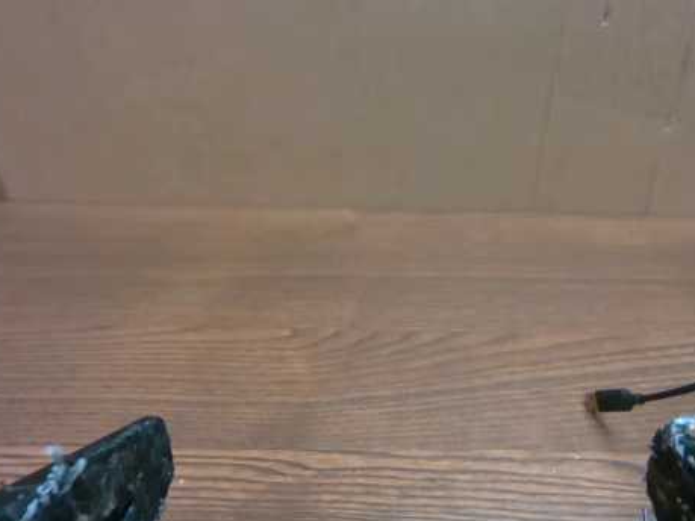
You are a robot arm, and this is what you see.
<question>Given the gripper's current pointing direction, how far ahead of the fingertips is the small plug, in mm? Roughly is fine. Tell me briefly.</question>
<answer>Roughly 177 millimetres ahead of the tips.</answer>
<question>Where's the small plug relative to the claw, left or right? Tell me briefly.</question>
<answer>Right, judging by the image.</answer>
